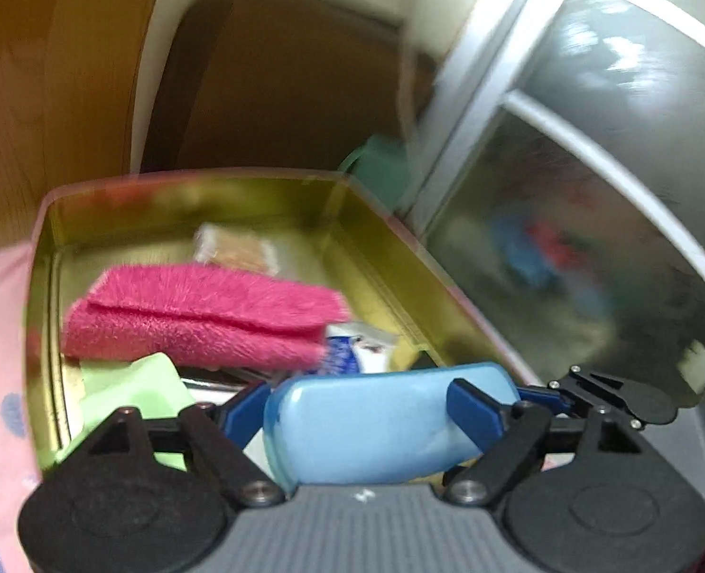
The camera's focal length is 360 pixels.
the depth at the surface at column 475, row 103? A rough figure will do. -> The camera is 0.44 m from the surface at column 475, row 103.
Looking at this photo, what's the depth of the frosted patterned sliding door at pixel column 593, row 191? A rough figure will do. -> 0.38 m or so.
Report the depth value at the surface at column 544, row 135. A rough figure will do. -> Estimated at 0.40 m.
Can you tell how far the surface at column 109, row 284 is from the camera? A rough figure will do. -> Approximately 0.20 m.
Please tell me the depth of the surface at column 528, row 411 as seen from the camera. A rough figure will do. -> Somewhere near 0.08 m.
